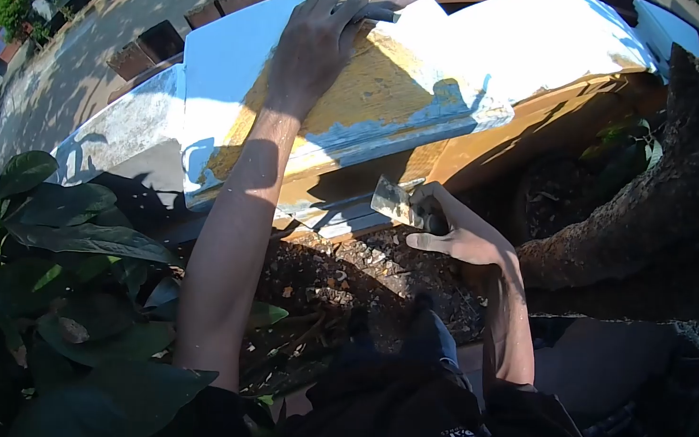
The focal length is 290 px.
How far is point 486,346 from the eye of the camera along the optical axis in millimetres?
365

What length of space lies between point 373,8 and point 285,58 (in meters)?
0.111

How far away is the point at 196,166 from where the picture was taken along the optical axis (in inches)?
14.00

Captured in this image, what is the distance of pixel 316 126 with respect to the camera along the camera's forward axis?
1.126 feet

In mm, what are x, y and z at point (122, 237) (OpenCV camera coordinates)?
(-194, 19, 193)

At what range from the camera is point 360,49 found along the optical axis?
0.316 m

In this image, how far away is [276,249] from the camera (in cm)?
159.4

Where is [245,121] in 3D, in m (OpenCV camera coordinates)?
(-0.129, -0.119, 0.332)

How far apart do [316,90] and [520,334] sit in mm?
405

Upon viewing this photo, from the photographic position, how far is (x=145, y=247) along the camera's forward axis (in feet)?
0.667

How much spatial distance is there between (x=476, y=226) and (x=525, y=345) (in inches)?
7.46

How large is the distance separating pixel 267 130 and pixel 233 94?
0.110 m

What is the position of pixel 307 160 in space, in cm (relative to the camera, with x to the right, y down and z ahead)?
(-5.3, -7.4, 36.7)

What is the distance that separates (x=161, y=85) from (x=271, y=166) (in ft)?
1.151

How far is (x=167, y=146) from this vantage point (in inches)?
15.75

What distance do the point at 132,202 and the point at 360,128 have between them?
22.56 inches

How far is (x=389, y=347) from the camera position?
132.7 cm

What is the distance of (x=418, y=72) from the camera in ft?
1.079
